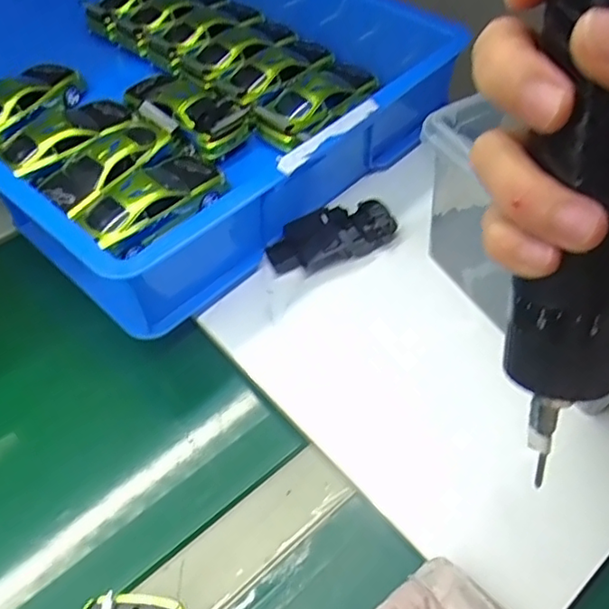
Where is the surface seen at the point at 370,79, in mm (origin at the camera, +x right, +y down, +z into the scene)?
(61, -208, 557)

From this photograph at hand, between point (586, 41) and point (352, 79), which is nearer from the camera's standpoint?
point (586, 41)

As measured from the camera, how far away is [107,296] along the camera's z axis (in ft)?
1.373

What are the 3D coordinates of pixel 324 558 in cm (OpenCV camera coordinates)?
(1.1, 14.3, 33.9)

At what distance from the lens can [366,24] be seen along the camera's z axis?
581mm

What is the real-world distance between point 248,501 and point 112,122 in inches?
13.57

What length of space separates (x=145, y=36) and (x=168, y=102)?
132mm

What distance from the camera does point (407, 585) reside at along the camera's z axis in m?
0.299

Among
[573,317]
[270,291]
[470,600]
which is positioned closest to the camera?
[573,317]

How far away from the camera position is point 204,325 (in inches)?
16.76

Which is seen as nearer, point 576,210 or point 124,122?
point 576,210

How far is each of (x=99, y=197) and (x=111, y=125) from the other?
0.337 ft

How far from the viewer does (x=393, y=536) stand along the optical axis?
342 millimetres

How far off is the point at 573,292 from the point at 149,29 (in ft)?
1.853

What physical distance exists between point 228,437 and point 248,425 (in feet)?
0.051

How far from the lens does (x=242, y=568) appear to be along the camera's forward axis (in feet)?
1.107

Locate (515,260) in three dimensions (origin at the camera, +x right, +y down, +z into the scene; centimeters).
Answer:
(5.7, -1.2, 16.2)

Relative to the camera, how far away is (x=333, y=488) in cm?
36.3

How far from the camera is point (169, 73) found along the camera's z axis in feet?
1.956

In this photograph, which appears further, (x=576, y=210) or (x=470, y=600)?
(x=470, y=600)

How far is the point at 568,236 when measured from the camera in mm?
147

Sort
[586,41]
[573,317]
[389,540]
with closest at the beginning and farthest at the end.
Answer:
[586,41] < [573,317] < [389,540]

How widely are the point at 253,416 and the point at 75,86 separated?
0.379 meters
